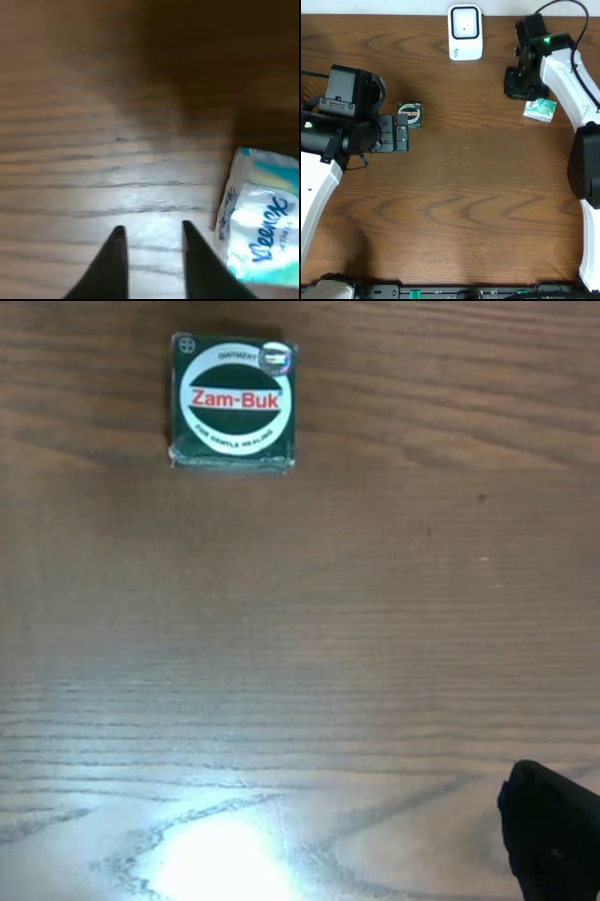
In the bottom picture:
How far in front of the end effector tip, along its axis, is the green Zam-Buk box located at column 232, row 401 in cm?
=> 21.6 cm or so.
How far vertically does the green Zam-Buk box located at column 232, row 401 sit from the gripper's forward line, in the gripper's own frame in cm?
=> Should be 4.3 cm up.
